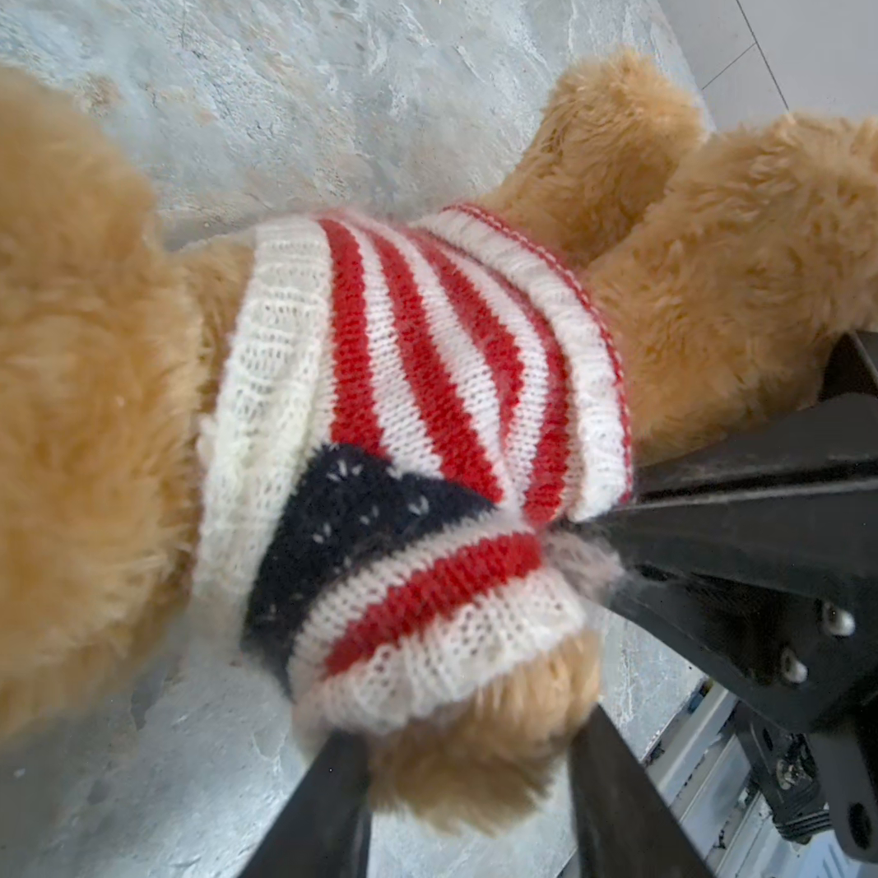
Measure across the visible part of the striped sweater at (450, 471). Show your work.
Actual span: about 8.5 cm
Endpoints: (206, 471), (629, 471)
Span in the image = 629 - 206 = 423 px
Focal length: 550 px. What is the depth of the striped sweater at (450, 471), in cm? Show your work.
Depth = focal length * actual span / span in the image = 550 * 8.5 / 423 = 11.1 cm
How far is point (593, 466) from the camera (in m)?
0.118
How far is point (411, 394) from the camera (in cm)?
11.2
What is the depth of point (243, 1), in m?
0.252
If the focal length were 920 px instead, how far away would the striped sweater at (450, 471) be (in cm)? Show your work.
Depth = focal length * actual span / span in the image = 920 * 8.5 / 423 = 18.5 cm
